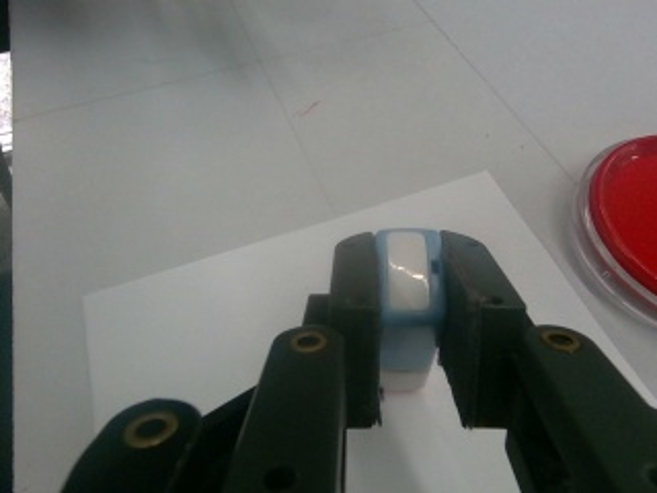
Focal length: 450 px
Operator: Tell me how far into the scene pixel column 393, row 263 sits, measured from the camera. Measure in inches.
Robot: 3.6 in
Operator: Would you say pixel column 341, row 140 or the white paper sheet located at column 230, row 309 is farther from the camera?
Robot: pixel column 341, row 140
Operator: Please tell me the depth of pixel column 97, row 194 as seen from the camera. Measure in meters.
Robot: 0.173 m
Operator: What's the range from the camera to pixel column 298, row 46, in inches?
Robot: 8.6 in
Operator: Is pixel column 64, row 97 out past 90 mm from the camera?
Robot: yes
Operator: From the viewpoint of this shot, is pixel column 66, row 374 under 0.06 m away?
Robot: no
